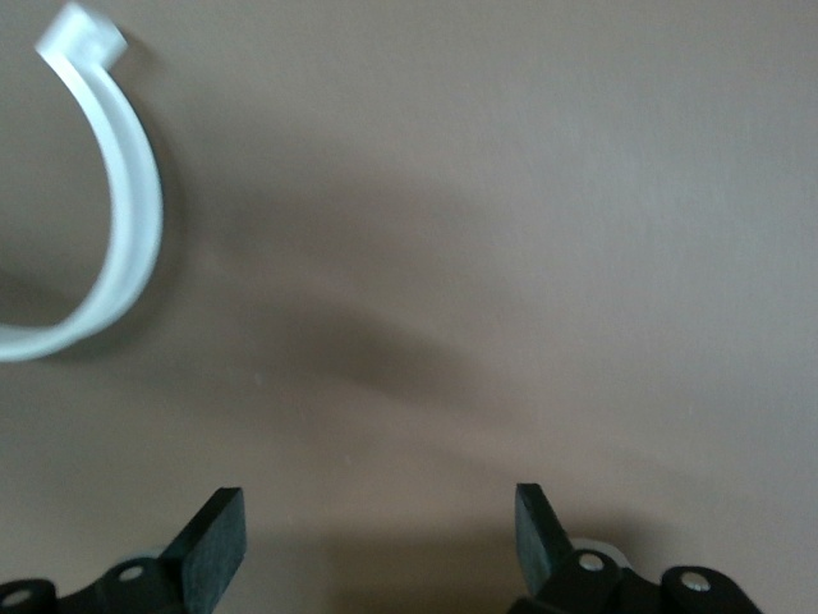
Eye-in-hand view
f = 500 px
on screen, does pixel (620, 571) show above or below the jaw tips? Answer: below
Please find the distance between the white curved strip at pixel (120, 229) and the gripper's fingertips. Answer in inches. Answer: 6.3
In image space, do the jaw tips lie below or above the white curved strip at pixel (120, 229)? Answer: below
